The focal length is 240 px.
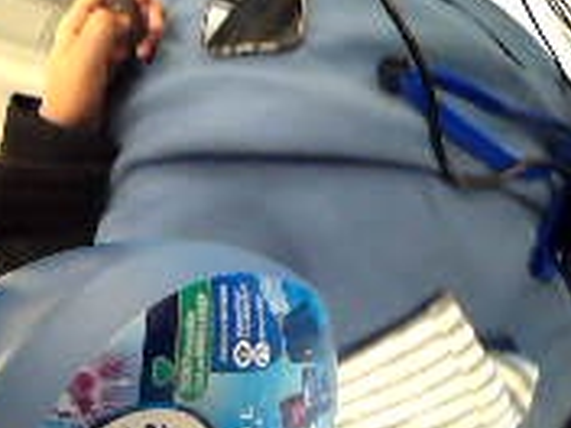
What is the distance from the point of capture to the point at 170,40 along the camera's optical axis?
0.154m

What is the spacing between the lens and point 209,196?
0.144 meters

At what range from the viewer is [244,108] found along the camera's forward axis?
13.8cm

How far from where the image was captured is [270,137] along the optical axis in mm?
133

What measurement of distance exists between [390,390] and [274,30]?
0.680ft

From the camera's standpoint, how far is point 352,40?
0.121m

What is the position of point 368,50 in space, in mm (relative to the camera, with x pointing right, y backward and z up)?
(49, -118, 87)

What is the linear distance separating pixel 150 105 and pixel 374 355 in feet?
0.699

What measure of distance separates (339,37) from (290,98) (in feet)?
0.156

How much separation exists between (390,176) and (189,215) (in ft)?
0.384

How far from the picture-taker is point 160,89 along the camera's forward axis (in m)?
0.152

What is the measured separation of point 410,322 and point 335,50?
14.7 cm

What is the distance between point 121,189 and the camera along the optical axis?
162 mm

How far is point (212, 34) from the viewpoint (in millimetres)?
142

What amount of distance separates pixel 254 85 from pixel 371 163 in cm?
7.9

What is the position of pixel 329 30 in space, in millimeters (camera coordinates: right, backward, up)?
(31, -126, 106)

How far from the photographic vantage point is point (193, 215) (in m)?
0.145

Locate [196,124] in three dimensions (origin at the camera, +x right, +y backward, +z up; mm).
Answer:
(-54, -145, 58)
